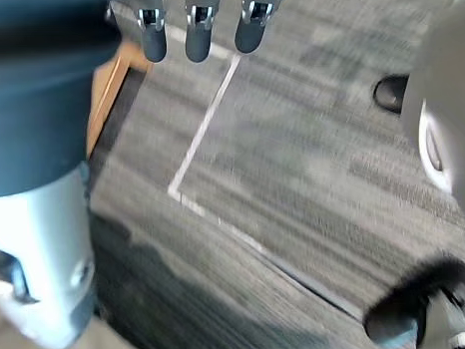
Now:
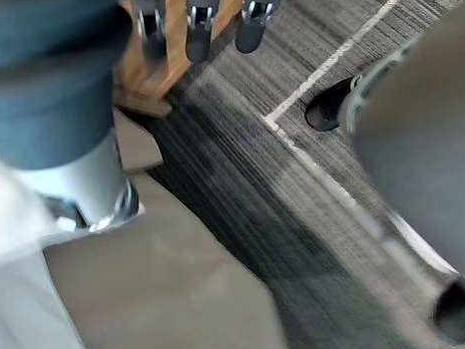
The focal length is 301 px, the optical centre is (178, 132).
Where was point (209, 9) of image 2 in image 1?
on the gripper
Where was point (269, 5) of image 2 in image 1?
on the gripper
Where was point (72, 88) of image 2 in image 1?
on the gripper
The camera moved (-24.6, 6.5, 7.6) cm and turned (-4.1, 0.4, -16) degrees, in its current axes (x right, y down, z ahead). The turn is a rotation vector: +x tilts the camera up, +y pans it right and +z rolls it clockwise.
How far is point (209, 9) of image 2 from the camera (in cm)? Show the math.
In image 1: it moves with the camera, so can't triangulate
Depth by eye: about 15.0 cm
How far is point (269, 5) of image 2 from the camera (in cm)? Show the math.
In image 1: it moves with the camera, so can't triangulate
Depth by eye: about 13.3 cm
